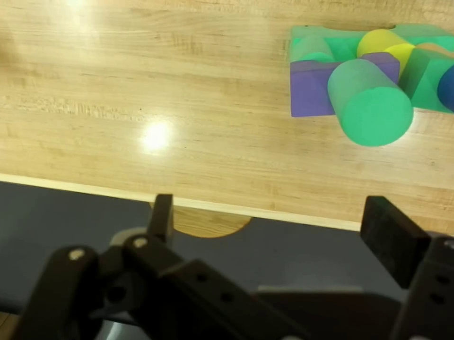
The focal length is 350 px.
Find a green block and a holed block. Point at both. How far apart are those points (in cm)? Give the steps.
Green block: pixel (428, 65), depth: about 24.4 cm
Holed block: pixel (310, 72), depth: about 26.2 cm
Gap across the image: about 7.8 cm
Depth gap = 26.2 - 24.4 = 1.8 cm
Total distance = sqrt(gap across the image^2 + depth gap^2) = sqrt(7.8^2 + 1.8^2) = 8.0 cm
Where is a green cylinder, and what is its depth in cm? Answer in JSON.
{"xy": [371, 104], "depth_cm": 19.2}
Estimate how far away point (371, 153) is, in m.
0.488
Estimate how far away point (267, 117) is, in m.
0.488
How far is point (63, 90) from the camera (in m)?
0.522
